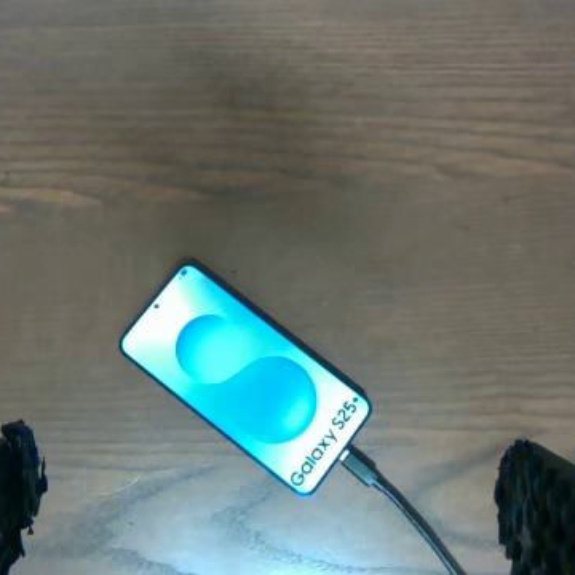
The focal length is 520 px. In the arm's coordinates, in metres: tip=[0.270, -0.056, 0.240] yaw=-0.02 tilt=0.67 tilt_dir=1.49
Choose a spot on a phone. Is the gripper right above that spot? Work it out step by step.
Phone: pixel (235, 366)
Going straight down, the gripper lands at: (246, 421)
Gap right in the picture: about -0.007 m
Gap up in the picture: about 0.034 m
Picture right, in the arm's axes = (cos(yaw), sin(yaw)) = (cos(-0.02), sin(-0.02)) = (1.000, -0.020)
Picture up, in the arm's axes = (-sin(yaw), cos(yaw)) = (0.020, 1.000)
Move = gap right * picture right + gap up * picture up = -0.007 * (1.000, -0.020) + 0.034 * (0.020, 1.000) = (-0.006, 0.034) m
Target = tip + move = (0.270, -0.056) + (-0.006, 0.034) = (0.264, -0.022) m
Length of the move = sqrt((-0.006)^2 + 0.034^2) = 0.035 m
Lined up (within 0.02 m)? 0.035 >= 0.02, so no
